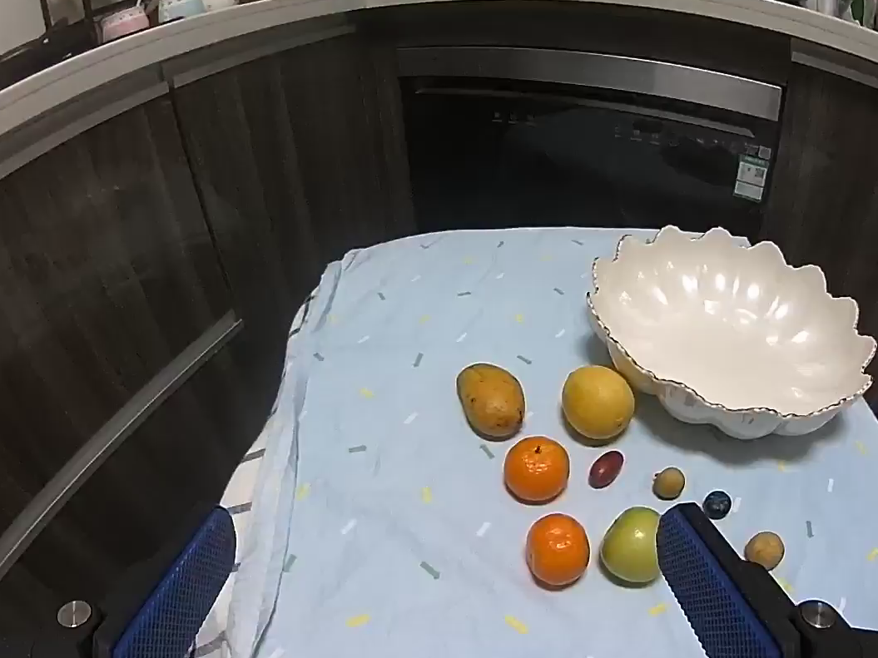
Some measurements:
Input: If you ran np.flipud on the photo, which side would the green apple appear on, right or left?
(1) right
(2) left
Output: 1
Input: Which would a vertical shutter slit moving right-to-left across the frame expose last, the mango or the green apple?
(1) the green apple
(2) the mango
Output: 2
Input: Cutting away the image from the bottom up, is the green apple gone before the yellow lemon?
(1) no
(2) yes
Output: 2
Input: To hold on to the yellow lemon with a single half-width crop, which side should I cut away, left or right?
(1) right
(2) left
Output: 2
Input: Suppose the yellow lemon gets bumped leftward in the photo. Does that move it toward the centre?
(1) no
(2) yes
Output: 2
